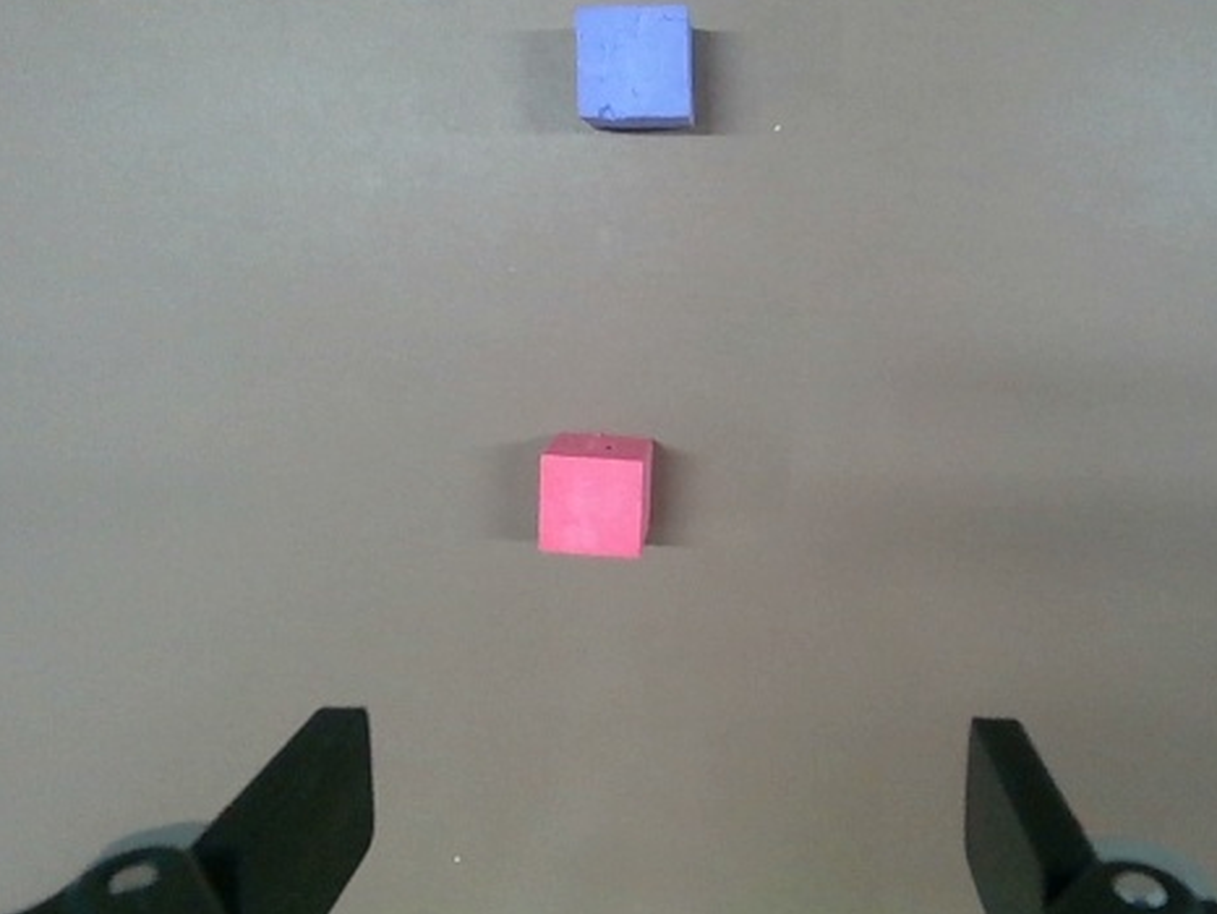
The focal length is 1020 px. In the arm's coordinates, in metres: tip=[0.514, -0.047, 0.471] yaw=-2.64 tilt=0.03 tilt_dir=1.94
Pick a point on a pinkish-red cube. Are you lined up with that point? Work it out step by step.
Pinkish-red cube: at (596, 473)
Spot straight below the gripper: (721, 399)
Offset right in the image ≈ -0.072 m
Offset up in the image ≈ -0.034 m
Image right, in the arm's axes = (cos(yaw), sin(yaw)) = (cos(-2.64), sin(-2.64)) = (-0.877, -0.481)
Image up, in the arm's axes = (-sin(yaw), cos(yaw)) = (0.481, -0.877)
Move = offset right · image right + offset up · image up = -0.072 · (-0.877, -0.481) + (-0.034) · (0.481, -0.877) = (0.047, 0.064) m
New position = tip + move = (0.514, -0.047) + (0.047, 0.064) = (0.561, 0.017) m
Length of the move = √(0.047² + 0.064²) = 0.079 m
Lined up (within 0.02 m)? 0.079 ≥ 0.02, so no
